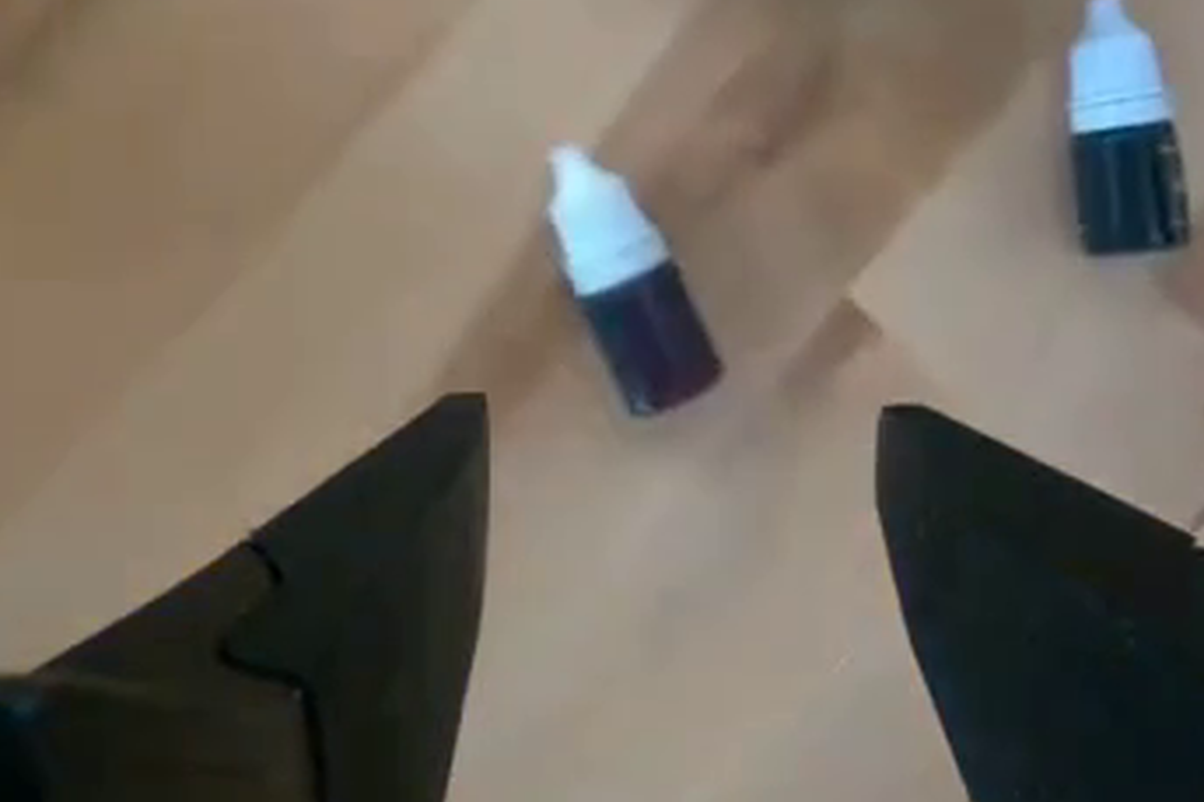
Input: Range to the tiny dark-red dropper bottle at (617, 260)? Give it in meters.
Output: Approx. 0.20 m
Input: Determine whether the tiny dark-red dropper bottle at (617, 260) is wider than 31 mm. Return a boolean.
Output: False
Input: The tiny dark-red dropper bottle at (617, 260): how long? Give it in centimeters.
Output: Approx. 5 cm
